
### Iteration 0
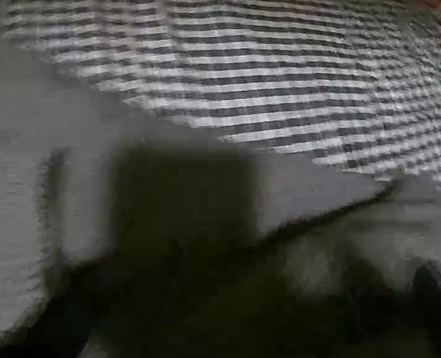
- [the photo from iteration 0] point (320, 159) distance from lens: 10.4 inches.

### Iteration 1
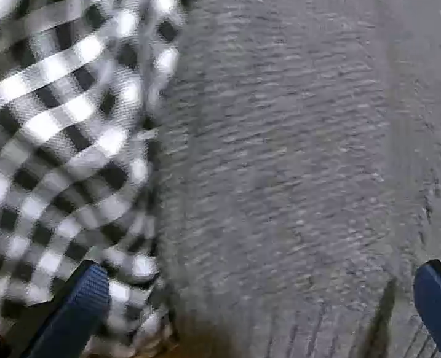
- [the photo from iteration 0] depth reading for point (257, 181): 9.3 inches.
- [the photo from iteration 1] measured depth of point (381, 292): 4.6 inches.
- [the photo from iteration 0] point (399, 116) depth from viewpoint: 12.7 inches.
